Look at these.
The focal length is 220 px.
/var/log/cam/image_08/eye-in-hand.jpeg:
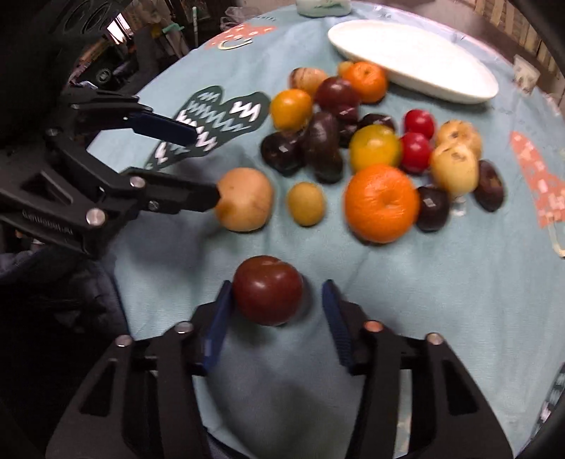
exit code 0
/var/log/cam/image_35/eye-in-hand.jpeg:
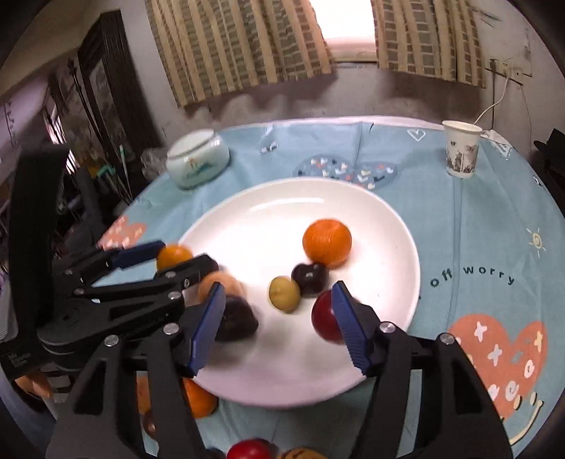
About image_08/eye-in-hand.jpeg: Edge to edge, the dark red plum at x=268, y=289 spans 3.8 centimetres.
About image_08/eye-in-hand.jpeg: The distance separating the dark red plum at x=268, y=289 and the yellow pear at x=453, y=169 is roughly 13.9 centimetres.
